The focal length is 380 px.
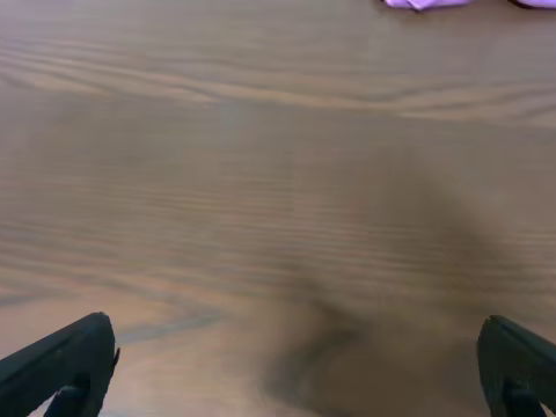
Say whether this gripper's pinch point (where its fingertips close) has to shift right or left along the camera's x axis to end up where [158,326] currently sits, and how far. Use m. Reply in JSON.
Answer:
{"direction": "left", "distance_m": 0.071}

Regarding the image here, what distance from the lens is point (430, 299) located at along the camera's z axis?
8.74 inches

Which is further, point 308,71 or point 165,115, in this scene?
point 308,71

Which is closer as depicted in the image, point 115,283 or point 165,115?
point 115,283

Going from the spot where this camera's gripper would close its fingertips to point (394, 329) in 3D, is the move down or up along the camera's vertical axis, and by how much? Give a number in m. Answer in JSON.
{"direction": "down", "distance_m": 0.035}

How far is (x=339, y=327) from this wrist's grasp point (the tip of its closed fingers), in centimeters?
12.9

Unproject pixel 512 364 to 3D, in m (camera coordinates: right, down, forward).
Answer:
(0.048, 0.032, 0.075)

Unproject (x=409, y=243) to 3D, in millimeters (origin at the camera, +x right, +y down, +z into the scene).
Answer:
(86, 23, 243)

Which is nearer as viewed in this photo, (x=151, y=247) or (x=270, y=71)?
(x=151, y=247)

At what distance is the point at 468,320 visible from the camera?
8.47 inches

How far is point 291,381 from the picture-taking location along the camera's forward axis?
0.654 ft

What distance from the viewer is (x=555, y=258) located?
23.4 cm

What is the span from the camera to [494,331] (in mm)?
83

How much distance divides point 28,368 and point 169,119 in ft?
0.852

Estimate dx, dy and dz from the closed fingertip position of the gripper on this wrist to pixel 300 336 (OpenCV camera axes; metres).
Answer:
(0.010, 0.038, 0.117)

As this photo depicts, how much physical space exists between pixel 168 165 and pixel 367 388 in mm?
200

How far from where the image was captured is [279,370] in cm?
20.3

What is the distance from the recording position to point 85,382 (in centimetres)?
8.6

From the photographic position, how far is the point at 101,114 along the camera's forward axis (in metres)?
0.312

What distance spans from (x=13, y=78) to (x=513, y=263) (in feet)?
1.400

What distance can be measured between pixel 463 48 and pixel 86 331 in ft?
1.294

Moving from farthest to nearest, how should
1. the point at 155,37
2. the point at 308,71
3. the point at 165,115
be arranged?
the point at 155,37, the point at 308,71, the point at 165,115

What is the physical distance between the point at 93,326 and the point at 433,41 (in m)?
0.387

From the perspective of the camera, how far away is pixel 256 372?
0.202 m

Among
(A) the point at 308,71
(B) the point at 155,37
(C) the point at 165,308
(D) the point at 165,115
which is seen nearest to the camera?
(C) the point at 165,308

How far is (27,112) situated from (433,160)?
329mm

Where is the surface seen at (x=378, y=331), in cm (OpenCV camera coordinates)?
(5.7, 7.0, 21.3)
